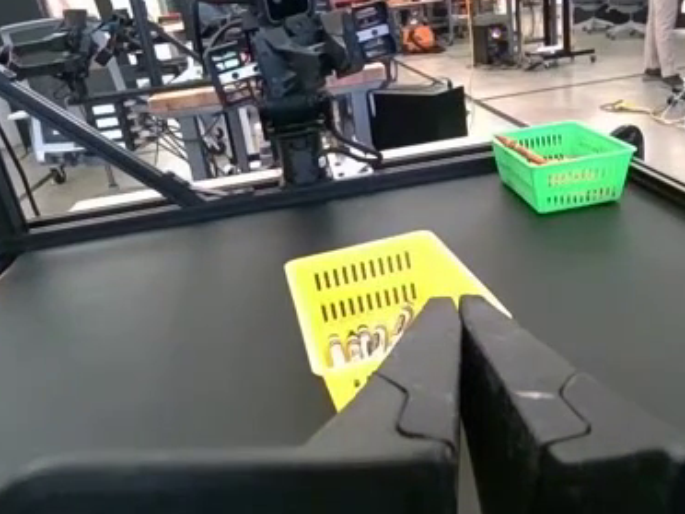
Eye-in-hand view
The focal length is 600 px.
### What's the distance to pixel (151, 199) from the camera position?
I'd estimate 30.8 inches.

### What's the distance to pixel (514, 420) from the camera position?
I'd estimate 2.6 inches.

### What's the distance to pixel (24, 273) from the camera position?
I'd estimate 26.8 inches.

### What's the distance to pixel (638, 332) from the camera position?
I'd estimate 15.6 inches.

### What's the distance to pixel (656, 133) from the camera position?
I'd estimate 137.8 inches.

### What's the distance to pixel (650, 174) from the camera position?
I'd estimate 24.1 inches.

